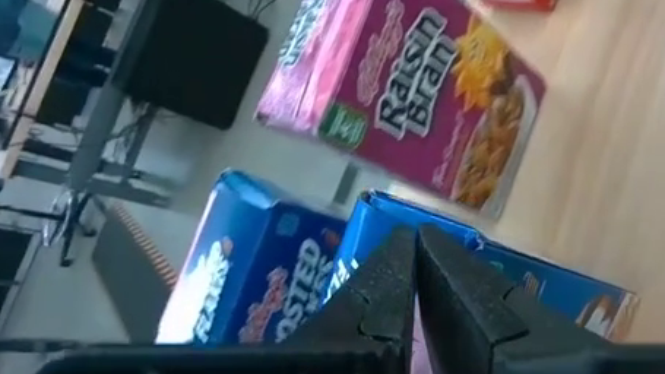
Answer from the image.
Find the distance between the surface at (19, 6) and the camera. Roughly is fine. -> 2.33 m
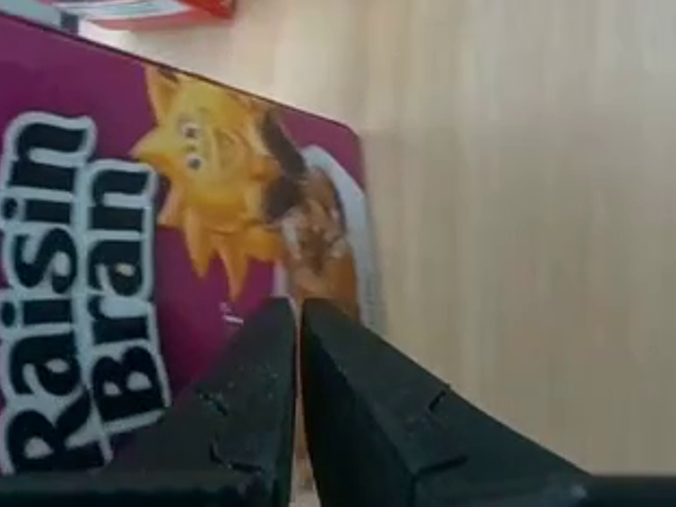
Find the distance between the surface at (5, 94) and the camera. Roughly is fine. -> 0.08 m
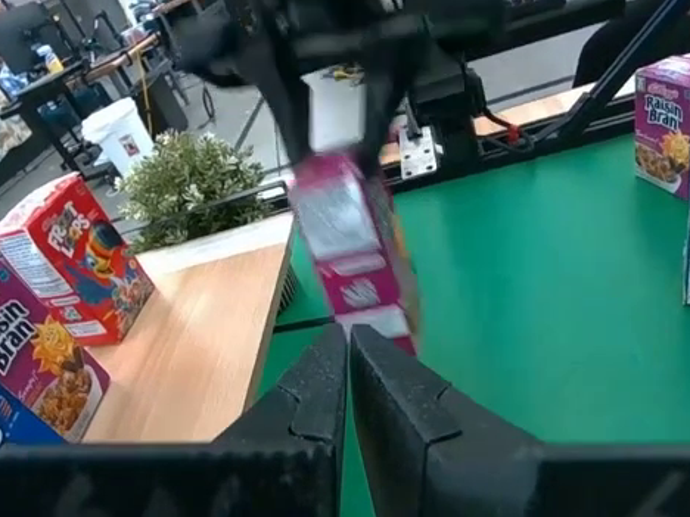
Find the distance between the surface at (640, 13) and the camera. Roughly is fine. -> 0.97 m
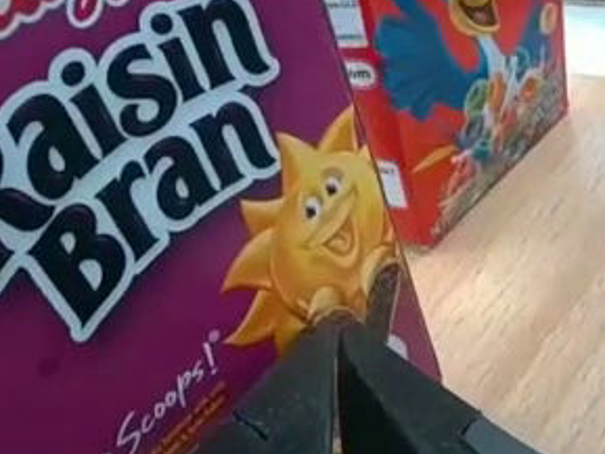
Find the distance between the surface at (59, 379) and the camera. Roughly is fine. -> 0.08 m
